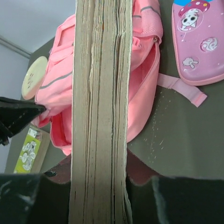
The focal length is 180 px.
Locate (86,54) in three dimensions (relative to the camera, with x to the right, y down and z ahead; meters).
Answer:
(-0.011, -0.024, 0.076)

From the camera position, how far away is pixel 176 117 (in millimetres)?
358

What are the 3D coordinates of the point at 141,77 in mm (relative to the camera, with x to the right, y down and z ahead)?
(63, -73, 392)

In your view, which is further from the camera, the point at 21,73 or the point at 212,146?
the point at 21,73

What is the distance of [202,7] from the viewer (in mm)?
343

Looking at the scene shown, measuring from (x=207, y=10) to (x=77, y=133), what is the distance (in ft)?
1.243

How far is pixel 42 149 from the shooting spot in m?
0.596

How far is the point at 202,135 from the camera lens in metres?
0.318

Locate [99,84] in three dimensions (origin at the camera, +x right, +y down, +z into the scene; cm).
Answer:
(-0.5, -1.1, 7.6)

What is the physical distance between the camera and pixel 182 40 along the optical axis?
354 millimetres

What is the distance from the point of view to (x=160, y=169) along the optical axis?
34.7 cm

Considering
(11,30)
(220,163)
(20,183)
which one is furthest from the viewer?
(11,30)

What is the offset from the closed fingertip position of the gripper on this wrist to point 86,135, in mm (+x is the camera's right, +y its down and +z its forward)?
(-4, -12, -76)

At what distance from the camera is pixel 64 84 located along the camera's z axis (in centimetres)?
39.6

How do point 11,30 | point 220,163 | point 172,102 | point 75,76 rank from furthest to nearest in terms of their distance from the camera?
point 11,30 > point 172,102 > point 220,163 > point 75,76

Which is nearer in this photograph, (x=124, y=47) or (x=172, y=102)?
(x=124, y=47)

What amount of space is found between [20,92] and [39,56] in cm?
21.0

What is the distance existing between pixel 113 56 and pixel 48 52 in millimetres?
863

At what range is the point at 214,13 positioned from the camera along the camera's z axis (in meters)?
0.328

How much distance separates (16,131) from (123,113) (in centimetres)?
33.2

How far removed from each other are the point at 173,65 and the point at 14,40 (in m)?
0.868

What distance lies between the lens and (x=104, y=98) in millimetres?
76

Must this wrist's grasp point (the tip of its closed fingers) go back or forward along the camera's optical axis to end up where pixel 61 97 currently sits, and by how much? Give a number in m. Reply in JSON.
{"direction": "forward", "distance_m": 0.208}

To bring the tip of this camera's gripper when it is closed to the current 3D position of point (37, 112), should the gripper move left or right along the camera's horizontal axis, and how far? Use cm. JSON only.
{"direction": "left", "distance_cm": 14.3}

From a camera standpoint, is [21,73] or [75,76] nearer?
[75,76]

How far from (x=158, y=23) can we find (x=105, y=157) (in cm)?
39.5

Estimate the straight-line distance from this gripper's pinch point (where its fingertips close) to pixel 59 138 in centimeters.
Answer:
32.0
